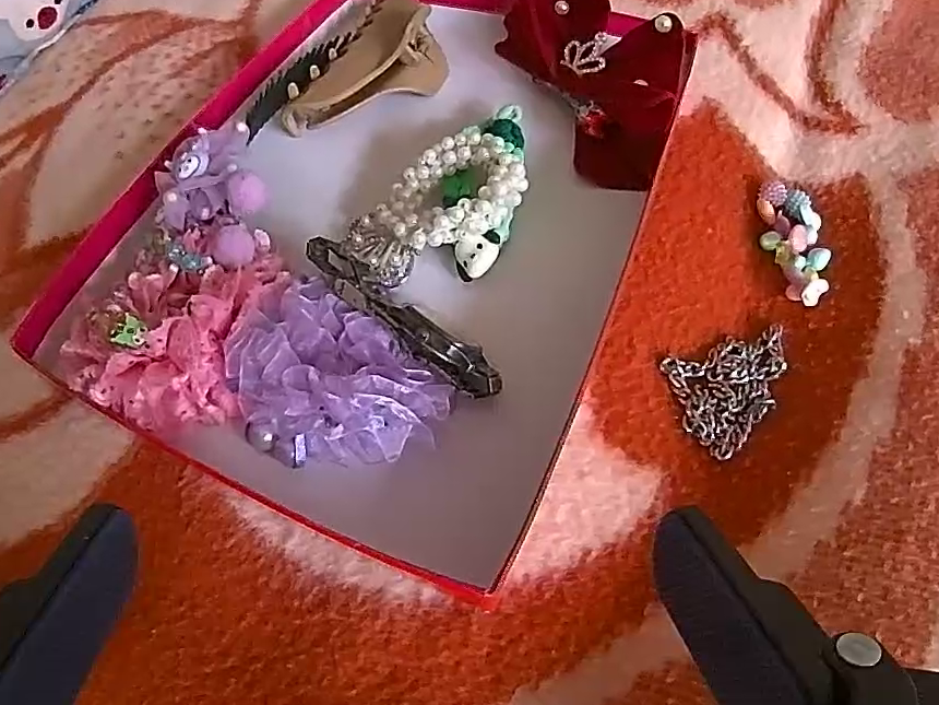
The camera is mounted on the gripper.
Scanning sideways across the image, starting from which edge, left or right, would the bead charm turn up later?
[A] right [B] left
B
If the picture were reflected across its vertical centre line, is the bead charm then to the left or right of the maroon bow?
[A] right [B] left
B
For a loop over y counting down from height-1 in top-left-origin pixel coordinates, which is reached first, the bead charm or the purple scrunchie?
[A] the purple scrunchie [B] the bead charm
A
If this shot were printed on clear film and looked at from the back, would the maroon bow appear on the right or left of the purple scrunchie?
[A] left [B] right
A
